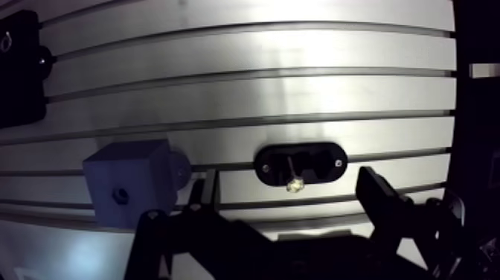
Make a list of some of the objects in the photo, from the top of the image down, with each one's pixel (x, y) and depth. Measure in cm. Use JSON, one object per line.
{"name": "black box", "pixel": [22, 100], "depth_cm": 29.9}
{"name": "black oval plate", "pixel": [319, 162], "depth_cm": 29.0}
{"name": "purple box", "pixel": [125, 181], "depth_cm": 25.4}

